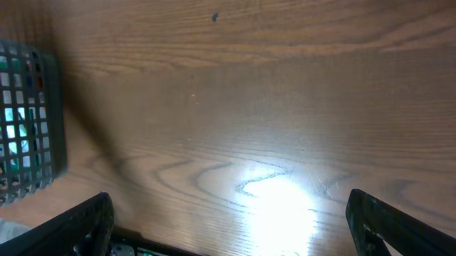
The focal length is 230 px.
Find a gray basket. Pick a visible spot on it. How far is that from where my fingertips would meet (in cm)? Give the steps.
Where the fingertips would meet: at (225, 211), depth ~ 9.5 cm
Gray basket: at (32, 135), depth ~ 52.8 cm
Forward = object depth - fingertip depth = 52.8 - 9.5 = 43.3 cm
Right of the fingertips ~ -44.6 cm
Down from the fingertips ~ -1.5 cm
Total distance = sqrt(forward**2 + right**2 + down**2) = sqrt(43.3**2 + (-44.6)**2 + (-1.5)**2) = 62.2 cm
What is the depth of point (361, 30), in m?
0.33
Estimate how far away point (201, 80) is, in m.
0.43
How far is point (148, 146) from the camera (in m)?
0.50
